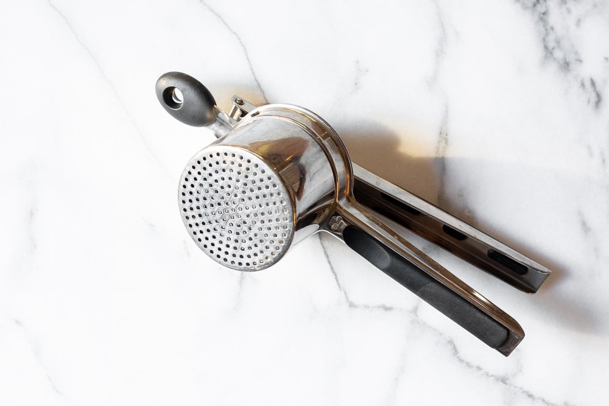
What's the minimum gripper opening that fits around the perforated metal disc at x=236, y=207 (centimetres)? 8.0 cm
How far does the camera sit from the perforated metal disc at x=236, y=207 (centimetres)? 56.1 cm
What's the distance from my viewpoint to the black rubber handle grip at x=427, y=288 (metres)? 0.558 m
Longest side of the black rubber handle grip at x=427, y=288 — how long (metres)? 0.116 m
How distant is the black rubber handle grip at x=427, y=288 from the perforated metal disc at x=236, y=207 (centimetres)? 12.3 cm
